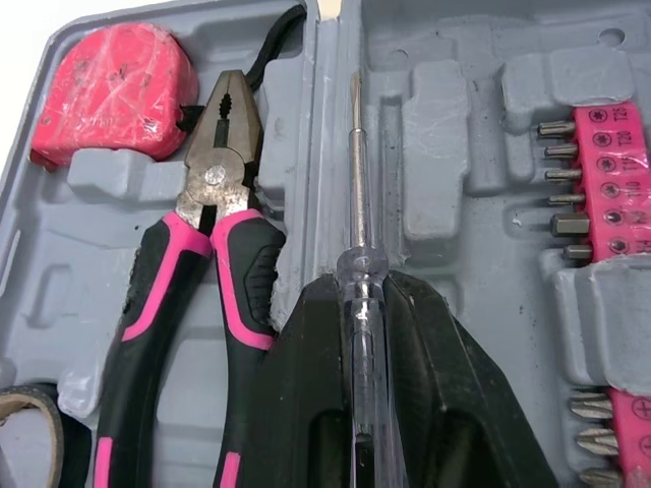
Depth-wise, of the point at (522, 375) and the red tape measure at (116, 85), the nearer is the point at (522, 375).
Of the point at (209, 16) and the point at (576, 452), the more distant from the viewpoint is the point at (209, 16).
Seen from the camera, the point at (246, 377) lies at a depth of 11 cm.
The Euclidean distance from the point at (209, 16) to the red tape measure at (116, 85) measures 5 cm.
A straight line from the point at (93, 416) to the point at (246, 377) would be 5 cm long.
